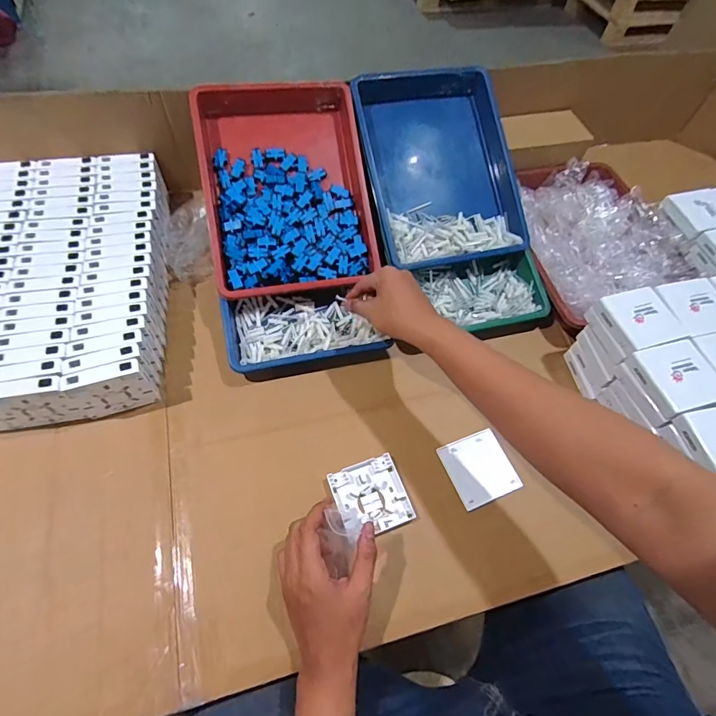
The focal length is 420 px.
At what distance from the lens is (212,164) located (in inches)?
25.06

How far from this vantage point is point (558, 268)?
0.713m

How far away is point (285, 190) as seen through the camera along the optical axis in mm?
639

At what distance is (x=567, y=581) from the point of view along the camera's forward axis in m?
0.500

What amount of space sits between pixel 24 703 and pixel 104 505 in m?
0.186

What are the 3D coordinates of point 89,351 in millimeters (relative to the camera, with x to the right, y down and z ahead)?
(-327, -7, 516)

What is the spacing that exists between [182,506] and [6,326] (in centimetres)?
31.0

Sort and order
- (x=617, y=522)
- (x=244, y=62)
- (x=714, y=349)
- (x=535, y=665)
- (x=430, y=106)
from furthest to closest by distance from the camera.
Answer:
(x=244, y=62), (x=430, y=106), (x=714, y=349), (x=535, y=665), (x=617, y=522)

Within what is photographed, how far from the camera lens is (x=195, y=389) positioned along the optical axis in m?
0.592

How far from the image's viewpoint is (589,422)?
1.243ft

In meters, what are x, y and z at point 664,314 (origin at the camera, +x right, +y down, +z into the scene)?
(0.411, -0.058, 0.567)

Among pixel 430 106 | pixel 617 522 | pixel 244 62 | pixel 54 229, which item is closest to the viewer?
pixel 617 522

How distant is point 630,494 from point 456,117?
0.653 meters

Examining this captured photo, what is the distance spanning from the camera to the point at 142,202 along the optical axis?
2.100 ft

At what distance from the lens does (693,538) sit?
0.302 metres

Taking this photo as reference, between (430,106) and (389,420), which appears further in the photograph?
(430,106)

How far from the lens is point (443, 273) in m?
0.693

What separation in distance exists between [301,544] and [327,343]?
28.1 cm

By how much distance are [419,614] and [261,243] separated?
52.1cm

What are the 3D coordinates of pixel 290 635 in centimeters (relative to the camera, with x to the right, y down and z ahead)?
(-7.3, 29.7, 45.2)

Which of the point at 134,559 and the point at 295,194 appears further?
the point at 295,194

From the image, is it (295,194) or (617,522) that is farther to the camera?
(295,194)

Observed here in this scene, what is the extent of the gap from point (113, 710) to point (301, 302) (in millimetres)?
509
